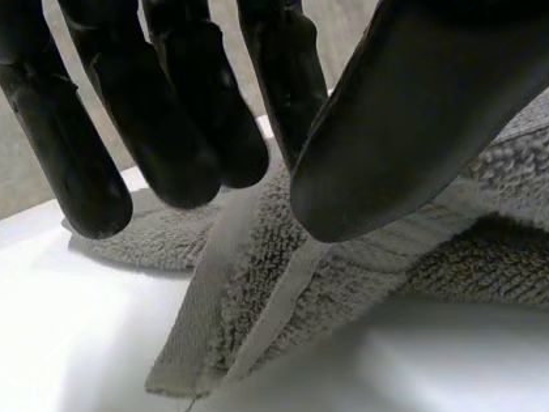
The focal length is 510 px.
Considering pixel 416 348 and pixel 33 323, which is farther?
pixel 33 323

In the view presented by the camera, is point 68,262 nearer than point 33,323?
No

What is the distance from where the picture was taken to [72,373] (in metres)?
0.20

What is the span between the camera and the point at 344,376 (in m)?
0.15

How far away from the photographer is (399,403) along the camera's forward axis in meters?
0.13

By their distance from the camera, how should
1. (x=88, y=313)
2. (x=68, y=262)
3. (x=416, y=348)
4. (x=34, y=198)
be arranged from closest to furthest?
(x=416, y=348)
(x=88, y=313)
(x=68, y=262)
(x=34, y=198)

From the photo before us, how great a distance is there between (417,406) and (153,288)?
152 millimetres

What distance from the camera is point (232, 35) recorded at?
1.963 ft

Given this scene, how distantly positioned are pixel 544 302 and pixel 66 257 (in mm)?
289

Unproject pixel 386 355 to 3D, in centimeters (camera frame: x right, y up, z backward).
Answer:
(3.3, -4.4, -15.2)

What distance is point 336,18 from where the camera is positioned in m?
0.63

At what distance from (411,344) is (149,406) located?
0.09m

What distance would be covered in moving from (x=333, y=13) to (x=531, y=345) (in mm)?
562

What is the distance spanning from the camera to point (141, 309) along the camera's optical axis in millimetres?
231

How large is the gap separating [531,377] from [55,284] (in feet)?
0.84

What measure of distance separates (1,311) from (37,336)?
59mm

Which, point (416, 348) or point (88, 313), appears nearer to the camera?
point (416, 348)

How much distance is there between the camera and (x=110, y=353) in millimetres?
203

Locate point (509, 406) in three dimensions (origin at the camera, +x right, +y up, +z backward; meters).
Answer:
(0.055, -0.047, -0.121)

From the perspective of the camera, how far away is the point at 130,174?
22.30 inches

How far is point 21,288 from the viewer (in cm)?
31.0

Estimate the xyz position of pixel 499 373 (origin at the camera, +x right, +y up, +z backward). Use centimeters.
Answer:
(5.8, -4.3, -13.2)

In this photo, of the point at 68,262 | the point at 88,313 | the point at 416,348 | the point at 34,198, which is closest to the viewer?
the point at 416,348
